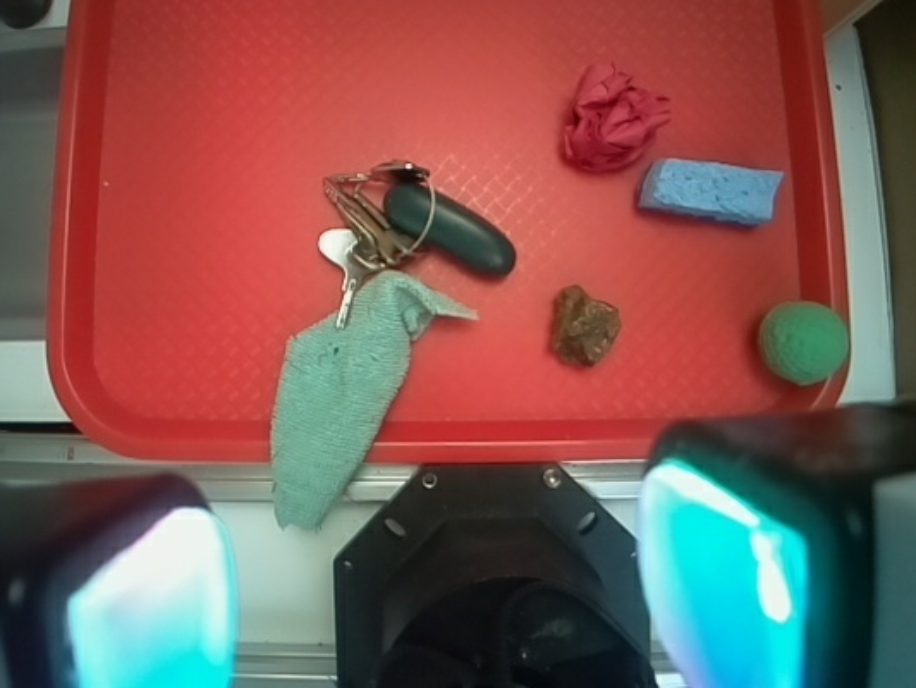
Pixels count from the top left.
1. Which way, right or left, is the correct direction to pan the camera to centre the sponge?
right
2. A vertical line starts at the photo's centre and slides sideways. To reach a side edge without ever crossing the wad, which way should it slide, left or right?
left
